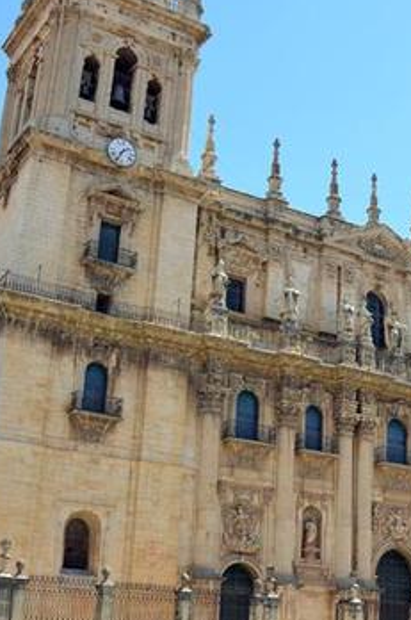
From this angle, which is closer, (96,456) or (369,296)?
(96,456)

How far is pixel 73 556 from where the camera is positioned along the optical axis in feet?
93.8

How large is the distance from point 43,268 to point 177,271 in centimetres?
457

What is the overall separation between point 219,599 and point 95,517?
5.01 m

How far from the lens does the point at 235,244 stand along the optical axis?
34729mm

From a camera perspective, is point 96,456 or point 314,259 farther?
point 314,259

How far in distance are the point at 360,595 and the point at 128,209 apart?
1511 centimetres

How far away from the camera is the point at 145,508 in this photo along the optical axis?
1140 inches

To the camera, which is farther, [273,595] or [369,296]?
[369,296]

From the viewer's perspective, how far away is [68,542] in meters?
28.6

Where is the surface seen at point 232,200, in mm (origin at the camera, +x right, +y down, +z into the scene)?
(1007, -4103, 35676)

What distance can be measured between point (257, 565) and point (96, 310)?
9.89 metres

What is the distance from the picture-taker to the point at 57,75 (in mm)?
32330

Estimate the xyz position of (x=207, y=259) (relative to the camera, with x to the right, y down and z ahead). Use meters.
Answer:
(0.07, -1.82, 34.18)

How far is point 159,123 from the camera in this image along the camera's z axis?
111ft

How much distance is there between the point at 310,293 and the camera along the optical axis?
3649 centimetres

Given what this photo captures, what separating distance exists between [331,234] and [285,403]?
7868mm

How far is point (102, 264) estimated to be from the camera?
30.7 meters

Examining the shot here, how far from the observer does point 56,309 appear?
29150 mm

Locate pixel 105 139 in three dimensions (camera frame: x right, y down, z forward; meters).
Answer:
(-3.34, -5.72, 32.32)

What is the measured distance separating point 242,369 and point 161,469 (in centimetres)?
509
